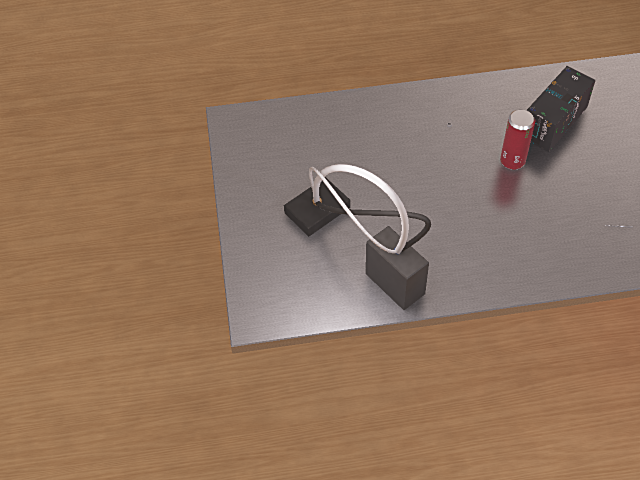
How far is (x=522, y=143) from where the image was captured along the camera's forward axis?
192.4cm

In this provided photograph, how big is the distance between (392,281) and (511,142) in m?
0.403

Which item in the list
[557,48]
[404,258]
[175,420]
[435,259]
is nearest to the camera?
[404,258]

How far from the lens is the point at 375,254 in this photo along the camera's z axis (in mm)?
1767

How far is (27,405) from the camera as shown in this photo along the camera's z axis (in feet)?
8.048

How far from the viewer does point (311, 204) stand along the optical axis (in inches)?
75.61

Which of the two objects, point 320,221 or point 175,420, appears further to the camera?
point 175,420

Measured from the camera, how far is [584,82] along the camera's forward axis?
2.015 m

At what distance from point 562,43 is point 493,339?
1148 mm

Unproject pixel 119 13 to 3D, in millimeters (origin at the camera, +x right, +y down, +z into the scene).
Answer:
(-687, -776, 3277)

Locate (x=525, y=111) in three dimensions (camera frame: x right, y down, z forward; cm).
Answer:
(41.0, -25.7, 191.0)

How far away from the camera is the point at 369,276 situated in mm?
1850

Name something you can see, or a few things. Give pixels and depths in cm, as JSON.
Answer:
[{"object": "can", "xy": [517, 139], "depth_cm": 191.4}]

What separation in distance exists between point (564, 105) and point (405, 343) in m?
0.826

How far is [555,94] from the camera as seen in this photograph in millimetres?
1998

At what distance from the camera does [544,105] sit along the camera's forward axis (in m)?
1.981

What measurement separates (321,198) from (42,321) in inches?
41.39

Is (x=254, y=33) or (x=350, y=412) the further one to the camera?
(x=254, y=33)
